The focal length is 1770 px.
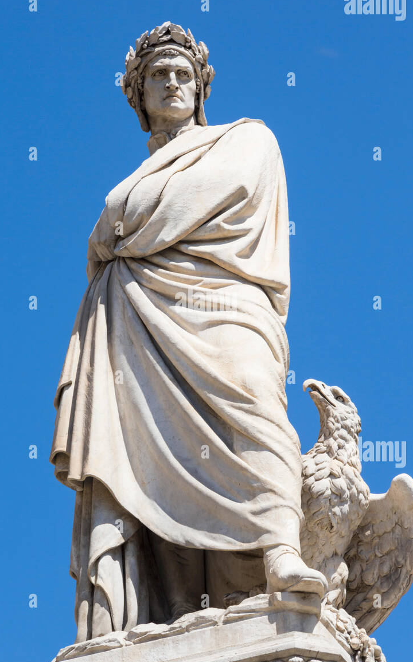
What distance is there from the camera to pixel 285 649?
36.1ft

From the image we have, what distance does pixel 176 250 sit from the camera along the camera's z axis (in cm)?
1290

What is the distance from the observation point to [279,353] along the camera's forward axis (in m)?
12.6

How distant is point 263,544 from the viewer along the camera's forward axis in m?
11.5

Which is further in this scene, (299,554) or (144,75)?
(144,75)

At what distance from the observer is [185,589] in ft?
40.6

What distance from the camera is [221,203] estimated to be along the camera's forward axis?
1287 cm

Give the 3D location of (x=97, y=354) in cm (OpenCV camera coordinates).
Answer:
(-79, 17, 1276)

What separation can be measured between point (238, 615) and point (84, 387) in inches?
88.0

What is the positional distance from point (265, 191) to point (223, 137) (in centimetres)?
60

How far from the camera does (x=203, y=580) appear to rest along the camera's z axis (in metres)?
12.5

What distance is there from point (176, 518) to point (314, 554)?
123cm

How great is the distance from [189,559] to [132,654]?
1.17 metres

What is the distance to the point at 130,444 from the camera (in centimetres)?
1238

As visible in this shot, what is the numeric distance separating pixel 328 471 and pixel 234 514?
124cm

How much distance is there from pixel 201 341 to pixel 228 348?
0.22 metres

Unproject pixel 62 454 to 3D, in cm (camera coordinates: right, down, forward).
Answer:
(-103, 89, 1262)

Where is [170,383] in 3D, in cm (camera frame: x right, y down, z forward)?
(-25, 37, 1233)

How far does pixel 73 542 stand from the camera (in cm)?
1249
